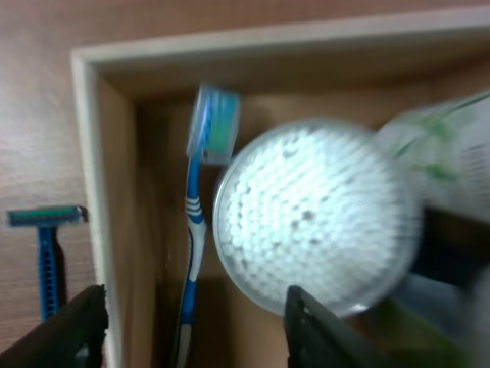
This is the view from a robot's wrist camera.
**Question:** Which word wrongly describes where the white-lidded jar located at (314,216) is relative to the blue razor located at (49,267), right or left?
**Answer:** left

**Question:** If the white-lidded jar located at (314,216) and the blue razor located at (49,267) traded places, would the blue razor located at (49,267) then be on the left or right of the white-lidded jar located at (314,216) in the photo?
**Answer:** right

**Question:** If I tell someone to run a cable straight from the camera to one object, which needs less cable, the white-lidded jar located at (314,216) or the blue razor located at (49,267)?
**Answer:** the white-lidded jar

